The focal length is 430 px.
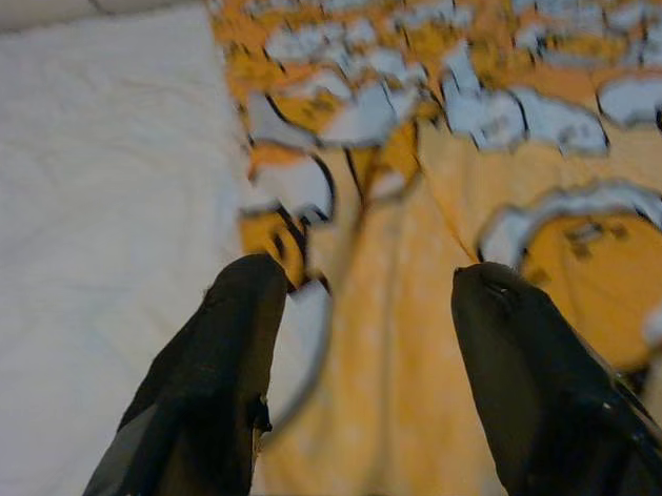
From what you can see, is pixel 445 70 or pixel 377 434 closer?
pixel 377 434

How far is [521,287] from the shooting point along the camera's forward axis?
0.264 feet

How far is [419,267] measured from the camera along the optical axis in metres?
0.31

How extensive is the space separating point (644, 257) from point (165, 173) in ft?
1.46

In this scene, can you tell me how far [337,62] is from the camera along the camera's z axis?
0.63 meters

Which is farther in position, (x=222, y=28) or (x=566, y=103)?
(x=222, y=28)

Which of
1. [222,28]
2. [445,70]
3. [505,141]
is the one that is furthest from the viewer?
[222,28]

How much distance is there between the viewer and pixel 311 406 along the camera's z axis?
24.9cm

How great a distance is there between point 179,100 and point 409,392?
544 mm

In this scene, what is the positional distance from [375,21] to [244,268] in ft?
2.73

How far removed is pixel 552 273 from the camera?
285mm

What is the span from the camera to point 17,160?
528mm

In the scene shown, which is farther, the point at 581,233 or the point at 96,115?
the point at 96,115

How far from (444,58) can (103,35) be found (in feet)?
2.44

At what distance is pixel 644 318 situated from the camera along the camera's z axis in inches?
10.24

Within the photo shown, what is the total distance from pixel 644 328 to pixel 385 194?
19.7 cm

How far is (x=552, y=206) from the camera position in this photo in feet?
1.10

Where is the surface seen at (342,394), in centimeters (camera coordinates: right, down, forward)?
(0.7, 8.6, 25.2)

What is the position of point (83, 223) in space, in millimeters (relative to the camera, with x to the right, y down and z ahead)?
(-239, -24, 417)

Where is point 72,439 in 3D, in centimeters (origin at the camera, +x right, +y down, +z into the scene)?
(-15.6, 11.5, 26.0)

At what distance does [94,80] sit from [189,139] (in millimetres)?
332

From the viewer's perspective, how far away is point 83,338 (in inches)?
12.28

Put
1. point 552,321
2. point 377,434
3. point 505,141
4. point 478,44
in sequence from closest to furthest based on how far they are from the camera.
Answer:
point 552,321, point 377,434, point 505,141, point 478,44
